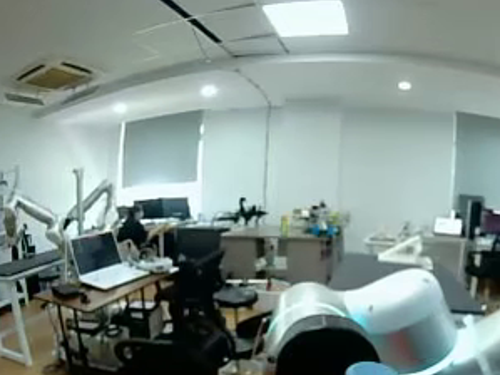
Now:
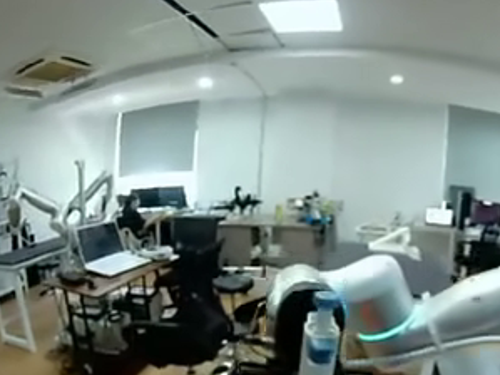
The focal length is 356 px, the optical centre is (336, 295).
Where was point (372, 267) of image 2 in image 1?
[406, 287]
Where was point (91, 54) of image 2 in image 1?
[92, 60]
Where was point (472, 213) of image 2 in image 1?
[482, 222]
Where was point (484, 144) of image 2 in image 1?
[492, 152]
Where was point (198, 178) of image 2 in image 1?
[202, 189]
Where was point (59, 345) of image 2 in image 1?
[56, 360]
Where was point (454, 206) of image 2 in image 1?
[463, 216]
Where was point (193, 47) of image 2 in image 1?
[195, 53]
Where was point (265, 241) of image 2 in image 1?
[270, 254]
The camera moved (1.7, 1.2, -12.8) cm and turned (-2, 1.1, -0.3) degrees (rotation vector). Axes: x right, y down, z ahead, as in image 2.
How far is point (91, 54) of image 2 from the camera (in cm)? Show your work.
Same point in image 1: (92, 60)
Lens distortion: too large to triangulate
Depth by eye ≈ 222.5 cm
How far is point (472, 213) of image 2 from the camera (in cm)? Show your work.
Same point in image 1: (482, 222)
Lens distortion: too large to triangulate
Depth by eye ≈ 457.9 cm
